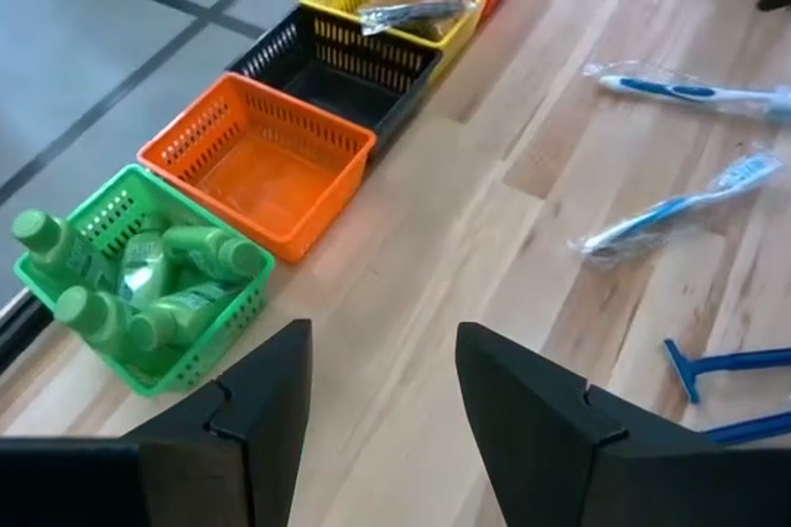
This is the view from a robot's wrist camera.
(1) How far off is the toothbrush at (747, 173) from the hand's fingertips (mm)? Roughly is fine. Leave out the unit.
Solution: 391
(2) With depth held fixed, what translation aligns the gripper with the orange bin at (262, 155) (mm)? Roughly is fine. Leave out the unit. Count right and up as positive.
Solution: [-82, +5]
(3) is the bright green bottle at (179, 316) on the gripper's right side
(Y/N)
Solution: N
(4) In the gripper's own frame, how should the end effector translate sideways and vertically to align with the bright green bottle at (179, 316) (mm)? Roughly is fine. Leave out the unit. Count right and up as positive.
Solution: [-106, -66]
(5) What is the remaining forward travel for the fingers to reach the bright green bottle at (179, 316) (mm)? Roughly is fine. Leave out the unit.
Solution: 154
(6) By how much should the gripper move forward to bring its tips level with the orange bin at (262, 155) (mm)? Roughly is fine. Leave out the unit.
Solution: 334
